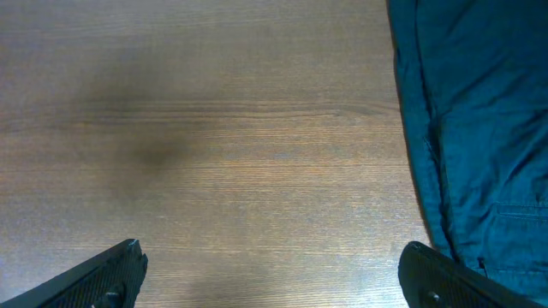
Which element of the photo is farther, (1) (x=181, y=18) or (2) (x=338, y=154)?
(1) (x=181, y=18)

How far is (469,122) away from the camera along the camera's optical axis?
35.8 centimetres

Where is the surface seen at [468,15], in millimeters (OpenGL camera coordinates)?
(304, 212, -423)

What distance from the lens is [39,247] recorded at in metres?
0.352

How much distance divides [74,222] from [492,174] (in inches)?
20.87

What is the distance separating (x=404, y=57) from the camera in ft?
1.348

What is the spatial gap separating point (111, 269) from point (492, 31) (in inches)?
21.49

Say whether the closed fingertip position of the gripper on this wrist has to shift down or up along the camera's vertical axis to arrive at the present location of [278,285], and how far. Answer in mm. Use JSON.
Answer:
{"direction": "down", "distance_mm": 119}

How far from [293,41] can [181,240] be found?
13.18 inches

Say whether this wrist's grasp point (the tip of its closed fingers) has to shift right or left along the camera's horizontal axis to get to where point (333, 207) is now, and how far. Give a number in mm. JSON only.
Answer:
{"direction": "right", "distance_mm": 78}

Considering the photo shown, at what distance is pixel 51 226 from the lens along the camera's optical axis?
36.0 cm

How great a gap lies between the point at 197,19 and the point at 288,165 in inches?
11.79

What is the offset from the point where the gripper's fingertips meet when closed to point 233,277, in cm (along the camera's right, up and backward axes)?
(-4.5, -11.2, -23.3)

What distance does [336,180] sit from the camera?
360mm

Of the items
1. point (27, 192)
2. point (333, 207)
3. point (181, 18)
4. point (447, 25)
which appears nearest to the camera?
point (333, 207)

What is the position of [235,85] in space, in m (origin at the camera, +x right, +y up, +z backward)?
(-0.053, 0.102, -0.417)

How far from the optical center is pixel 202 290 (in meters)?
0.324

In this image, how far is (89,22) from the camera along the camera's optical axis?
1.565 feet

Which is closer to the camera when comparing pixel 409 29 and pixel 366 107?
pixel 366 107

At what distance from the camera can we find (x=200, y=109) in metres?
0.406

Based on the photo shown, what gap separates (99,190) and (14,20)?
378mm

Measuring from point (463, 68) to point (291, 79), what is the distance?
0.804 ft

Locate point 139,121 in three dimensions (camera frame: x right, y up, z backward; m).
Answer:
(-0.192, 0.047, -0.405)

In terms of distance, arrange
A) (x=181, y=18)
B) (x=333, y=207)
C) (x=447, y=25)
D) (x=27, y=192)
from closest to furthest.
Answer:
(x=333, y=207) < (x=27, y=192) < (x=447, y=25) < (x=181, y=18)

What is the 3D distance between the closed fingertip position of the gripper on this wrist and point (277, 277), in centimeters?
25.5

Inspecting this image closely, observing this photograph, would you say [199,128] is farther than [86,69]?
No

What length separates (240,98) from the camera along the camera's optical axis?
0.408 meters
